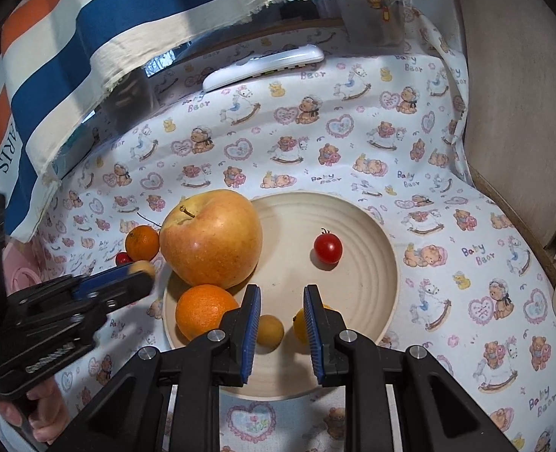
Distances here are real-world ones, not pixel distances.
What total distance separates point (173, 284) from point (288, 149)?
0.689ft

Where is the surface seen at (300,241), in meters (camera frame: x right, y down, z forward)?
(0.022, 0.014, 0.219)

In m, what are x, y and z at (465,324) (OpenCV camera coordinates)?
(0.149, 0.077, 0.126)

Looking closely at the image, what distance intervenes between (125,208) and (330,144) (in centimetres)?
32.7

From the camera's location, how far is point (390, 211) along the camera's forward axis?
246mm

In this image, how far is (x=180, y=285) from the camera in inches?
7.72

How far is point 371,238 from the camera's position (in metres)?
0.185

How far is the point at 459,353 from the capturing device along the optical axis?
11.2 cm

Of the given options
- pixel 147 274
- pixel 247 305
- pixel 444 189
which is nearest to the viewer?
pixel 247 305

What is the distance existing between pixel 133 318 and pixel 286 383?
18.4cm

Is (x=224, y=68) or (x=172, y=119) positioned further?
(x=172, y=119)

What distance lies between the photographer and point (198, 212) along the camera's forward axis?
0.548 ft

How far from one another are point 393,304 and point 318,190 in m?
0.177

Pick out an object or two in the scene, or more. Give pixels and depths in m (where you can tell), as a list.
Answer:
- yellow fruit (299, 324)
- bear-print cloth (471, 279): 0.150 m
- striped fabric (93, 32)
- white remote (262, 69): 0.206 m
- red cherry tomato (328, 248): 0.184 m

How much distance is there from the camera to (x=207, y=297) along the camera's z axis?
0.144 metres

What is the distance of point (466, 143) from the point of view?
245 mm

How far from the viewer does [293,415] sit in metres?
0.115

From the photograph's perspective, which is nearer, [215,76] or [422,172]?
[215,76]
